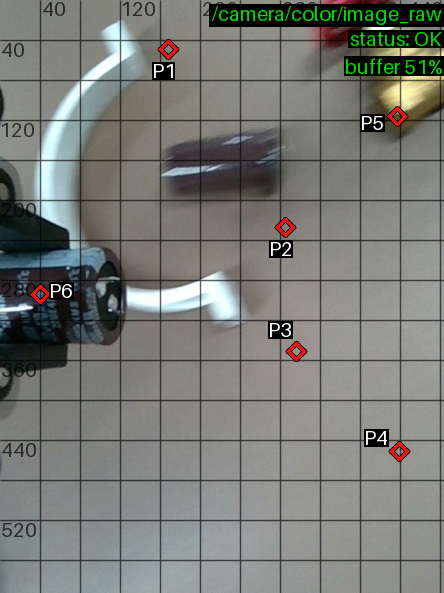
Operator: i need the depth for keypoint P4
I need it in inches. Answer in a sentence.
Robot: In this image, the depth of keypoint P4 is roughly 9.5 inches.
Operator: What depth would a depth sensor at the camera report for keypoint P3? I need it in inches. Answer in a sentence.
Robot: The estimated depth of keypoint P3 from the camera is 10.4 inches.
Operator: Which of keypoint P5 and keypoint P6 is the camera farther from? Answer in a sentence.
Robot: Out of keypoint P5 and keypoint P6, the one further from the camera is keypoint P5.
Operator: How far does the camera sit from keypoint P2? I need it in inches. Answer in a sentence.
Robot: The z-distance from the camera to keypoint P2 is 10.9 inches.
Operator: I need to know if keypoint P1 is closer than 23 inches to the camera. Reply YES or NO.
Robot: YES
